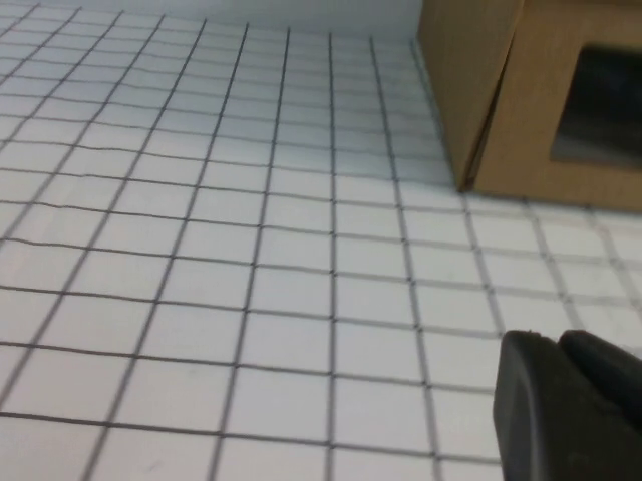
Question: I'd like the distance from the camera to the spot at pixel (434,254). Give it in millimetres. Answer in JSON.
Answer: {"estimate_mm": 410}

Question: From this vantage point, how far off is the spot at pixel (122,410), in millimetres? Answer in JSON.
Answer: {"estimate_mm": 279}

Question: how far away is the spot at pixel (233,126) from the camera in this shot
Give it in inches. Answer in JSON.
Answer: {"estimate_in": 21.1}

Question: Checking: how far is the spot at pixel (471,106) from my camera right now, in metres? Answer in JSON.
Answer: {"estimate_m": 0.478}

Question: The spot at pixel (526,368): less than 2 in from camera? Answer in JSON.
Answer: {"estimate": false}

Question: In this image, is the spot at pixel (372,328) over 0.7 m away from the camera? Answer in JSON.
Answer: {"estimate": false}

